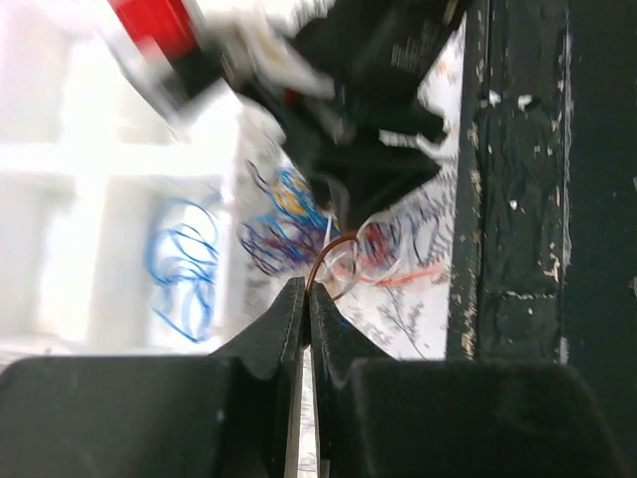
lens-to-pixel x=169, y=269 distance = 0.37 m
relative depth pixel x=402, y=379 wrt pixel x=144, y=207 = -0.33 m
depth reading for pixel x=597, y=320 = 0.32 m
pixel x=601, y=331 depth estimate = 0.31 m
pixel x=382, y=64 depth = 0.17 m
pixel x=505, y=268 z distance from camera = 0.33 m
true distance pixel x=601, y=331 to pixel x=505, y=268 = 0.09 m
